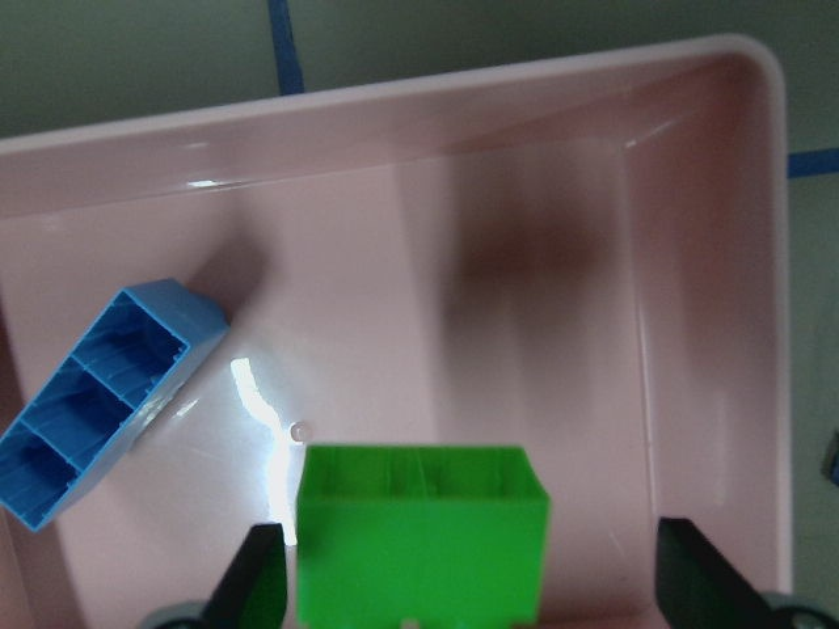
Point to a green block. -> (421,530)
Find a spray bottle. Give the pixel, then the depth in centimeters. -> The camera can't see the spray bottle from here.
